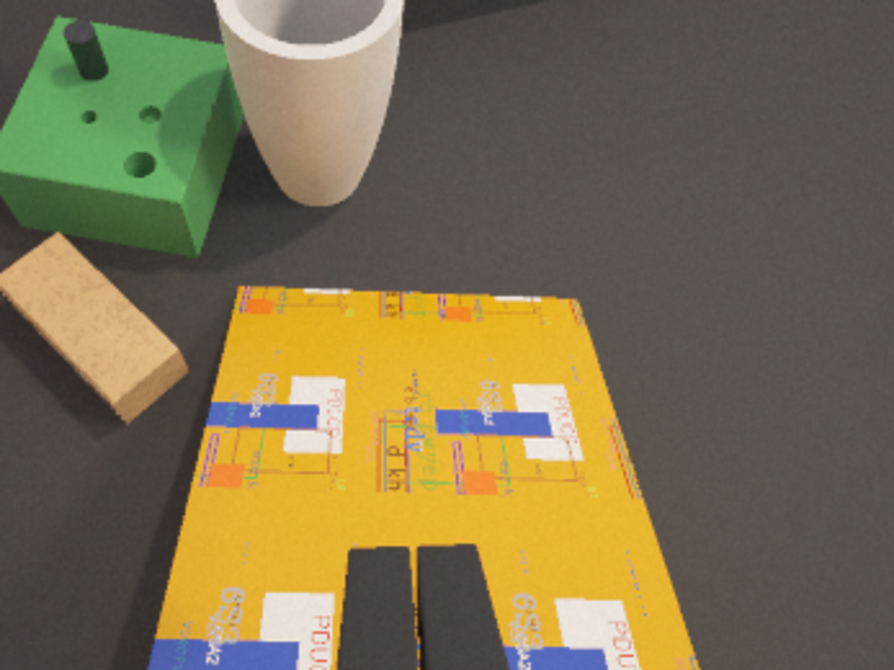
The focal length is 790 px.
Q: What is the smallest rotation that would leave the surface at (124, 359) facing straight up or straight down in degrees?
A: Roughly 0 degrees.
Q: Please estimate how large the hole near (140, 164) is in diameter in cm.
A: Roughly 1.0 cm.
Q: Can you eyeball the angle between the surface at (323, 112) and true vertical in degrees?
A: Roughly 3 degrees.
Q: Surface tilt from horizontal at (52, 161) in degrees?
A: Roughly 0 degrees.
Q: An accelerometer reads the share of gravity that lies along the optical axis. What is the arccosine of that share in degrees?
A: Roughly 26 degrees.
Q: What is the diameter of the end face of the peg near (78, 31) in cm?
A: Roughly 0.9 cm.
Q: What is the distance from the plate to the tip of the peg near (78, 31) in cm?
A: Roughly 1.6 cm.
